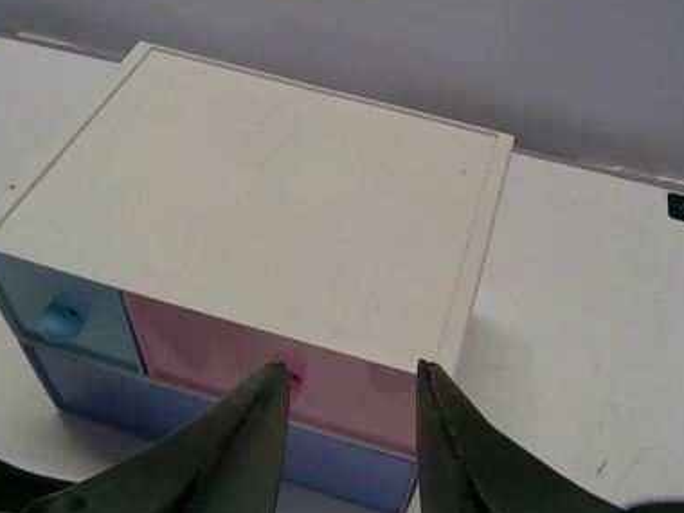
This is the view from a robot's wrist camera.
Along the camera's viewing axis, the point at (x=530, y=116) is 0.658 m out.
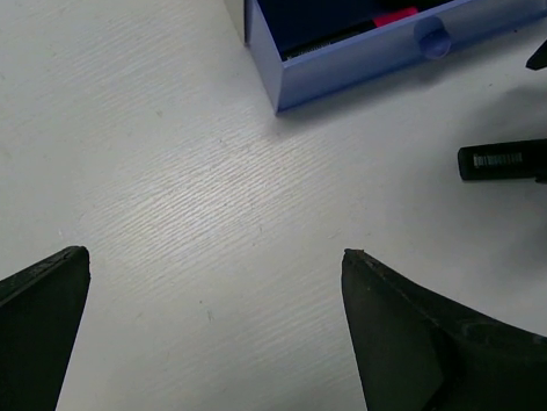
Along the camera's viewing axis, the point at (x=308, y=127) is 0.338 m out.
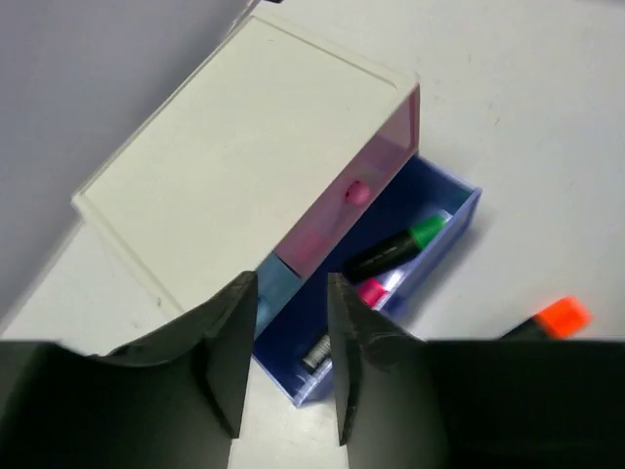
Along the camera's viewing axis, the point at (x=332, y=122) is 0.271 m out.
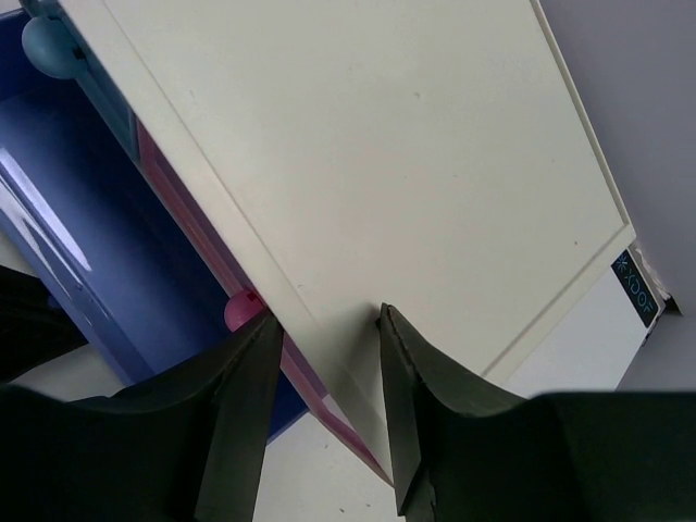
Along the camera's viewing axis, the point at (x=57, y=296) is 0.185 m out.
